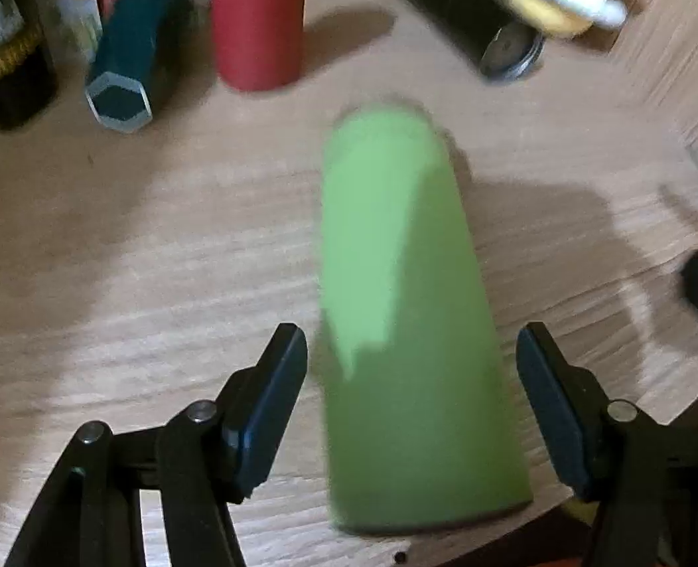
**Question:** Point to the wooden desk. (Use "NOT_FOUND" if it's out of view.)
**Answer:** (115, 263)

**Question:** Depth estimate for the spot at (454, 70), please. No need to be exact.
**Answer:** 292 mm

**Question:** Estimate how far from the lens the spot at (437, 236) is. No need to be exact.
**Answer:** 131 mm

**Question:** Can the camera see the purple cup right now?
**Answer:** no

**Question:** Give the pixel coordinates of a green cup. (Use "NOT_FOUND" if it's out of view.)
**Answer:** (413, 317)

